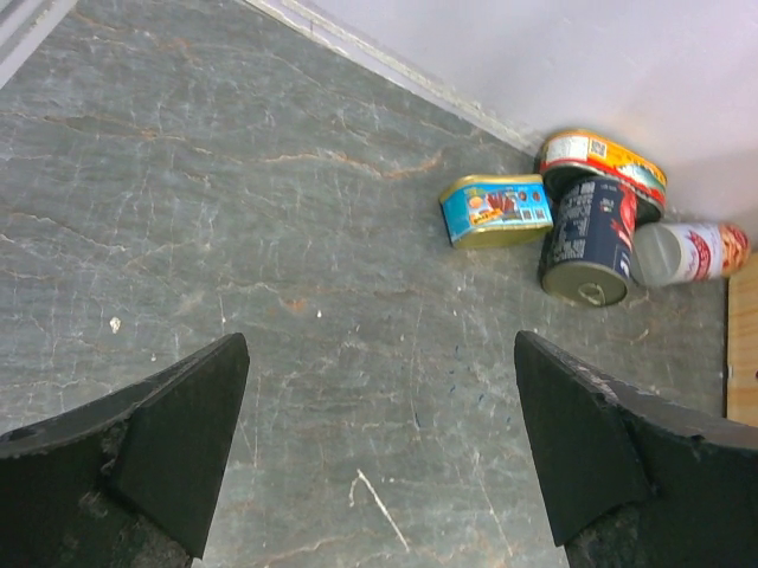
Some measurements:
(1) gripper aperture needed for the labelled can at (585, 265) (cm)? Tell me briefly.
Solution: Approximately 7.2 cm.
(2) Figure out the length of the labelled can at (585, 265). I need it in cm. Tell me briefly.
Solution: Around 12.5 cm, longest side.
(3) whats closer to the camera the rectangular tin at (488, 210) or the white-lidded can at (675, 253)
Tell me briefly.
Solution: The rectangular tin sits closer.
